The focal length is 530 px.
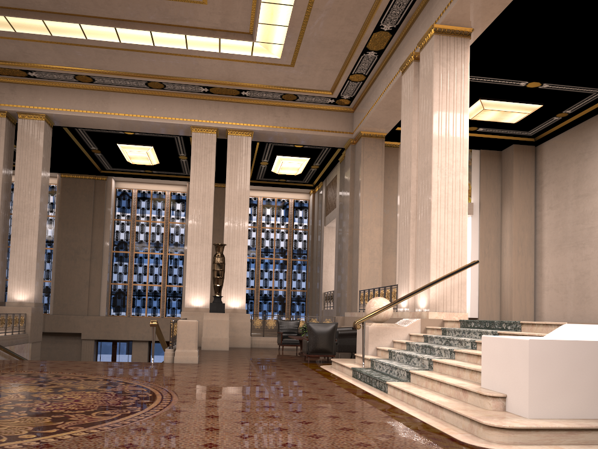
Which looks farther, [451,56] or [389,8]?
[389,8]

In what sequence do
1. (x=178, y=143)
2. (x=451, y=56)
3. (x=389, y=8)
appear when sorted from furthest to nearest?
(x=178, y=143)
(x=389, y=8)
(x=451, y=56)

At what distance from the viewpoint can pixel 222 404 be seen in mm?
5377

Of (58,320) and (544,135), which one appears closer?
(544,135)

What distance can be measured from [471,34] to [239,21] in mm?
5052

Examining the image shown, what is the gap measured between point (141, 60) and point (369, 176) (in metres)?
6.85

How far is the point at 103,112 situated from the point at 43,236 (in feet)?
12.8

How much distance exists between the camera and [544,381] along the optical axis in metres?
4.38

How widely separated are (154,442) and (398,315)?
25.6ft

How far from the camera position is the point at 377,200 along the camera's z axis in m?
15.6

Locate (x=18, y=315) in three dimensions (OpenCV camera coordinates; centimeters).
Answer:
(-754, 243, 1405)

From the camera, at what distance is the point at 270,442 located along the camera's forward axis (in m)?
3.81

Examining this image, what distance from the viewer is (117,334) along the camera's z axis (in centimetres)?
2059

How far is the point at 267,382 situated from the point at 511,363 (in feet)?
12.1

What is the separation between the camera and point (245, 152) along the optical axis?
16.0 metres

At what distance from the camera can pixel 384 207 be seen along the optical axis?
16.4 metres

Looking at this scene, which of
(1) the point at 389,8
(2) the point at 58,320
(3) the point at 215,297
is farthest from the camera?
(2) the point at 58,320

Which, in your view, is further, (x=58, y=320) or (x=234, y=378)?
(x=58, y=320)

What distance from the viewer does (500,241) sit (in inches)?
660

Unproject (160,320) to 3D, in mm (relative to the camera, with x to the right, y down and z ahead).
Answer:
(-5538, 3835, 20927)

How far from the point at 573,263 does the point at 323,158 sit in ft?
28.7

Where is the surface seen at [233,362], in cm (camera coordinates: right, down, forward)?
(-128, 269, 1018)

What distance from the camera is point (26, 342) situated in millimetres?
13831
